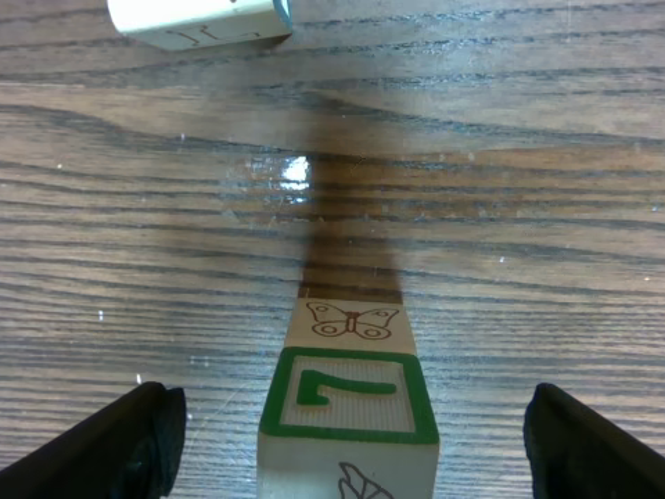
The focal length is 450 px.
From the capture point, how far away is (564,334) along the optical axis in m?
0.129

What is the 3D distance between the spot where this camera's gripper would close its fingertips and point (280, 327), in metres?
0.041

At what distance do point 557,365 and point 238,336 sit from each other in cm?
9.4

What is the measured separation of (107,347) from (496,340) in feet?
0.378

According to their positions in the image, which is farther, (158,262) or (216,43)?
(158,262)

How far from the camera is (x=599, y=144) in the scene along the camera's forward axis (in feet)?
0.372

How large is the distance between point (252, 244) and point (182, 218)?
0.067ft

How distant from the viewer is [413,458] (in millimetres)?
71

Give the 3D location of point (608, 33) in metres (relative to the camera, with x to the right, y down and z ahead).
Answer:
(0.066, -0.052, 0.106)

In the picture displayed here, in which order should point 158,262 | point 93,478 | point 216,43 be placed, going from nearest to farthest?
point 93,478 → point 216,43 → point 158,262

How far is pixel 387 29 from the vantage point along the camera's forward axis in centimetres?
10.8

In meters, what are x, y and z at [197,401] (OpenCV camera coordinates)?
(-0.042, 0.047, 0.139)

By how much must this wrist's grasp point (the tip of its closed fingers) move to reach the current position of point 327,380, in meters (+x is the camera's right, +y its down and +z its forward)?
(-0.001, -0.009, -0.008)

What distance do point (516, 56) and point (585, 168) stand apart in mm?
34

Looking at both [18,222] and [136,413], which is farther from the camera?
[18,222]

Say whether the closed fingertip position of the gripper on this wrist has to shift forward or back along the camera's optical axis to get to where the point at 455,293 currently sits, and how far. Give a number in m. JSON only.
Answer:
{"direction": "forward", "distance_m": 0.031}

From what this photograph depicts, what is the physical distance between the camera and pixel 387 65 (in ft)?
0.361

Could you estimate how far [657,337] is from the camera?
12.8 cm

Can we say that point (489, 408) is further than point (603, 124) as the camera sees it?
Yes

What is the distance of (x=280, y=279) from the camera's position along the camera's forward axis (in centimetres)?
12.7

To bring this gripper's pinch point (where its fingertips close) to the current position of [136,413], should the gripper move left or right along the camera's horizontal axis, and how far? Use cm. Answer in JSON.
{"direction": "left", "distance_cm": 3.6}

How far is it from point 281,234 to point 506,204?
0.061 m

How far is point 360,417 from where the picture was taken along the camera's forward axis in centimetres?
7.6

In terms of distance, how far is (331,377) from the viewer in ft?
0.288

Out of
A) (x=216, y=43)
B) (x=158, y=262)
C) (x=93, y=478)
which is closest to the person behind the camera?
(x=93, y=478)

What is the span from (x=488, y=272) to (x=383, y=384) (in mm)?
54

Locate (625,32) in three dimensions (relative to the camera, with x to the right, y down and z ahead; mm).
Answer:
(70, -52, 106)
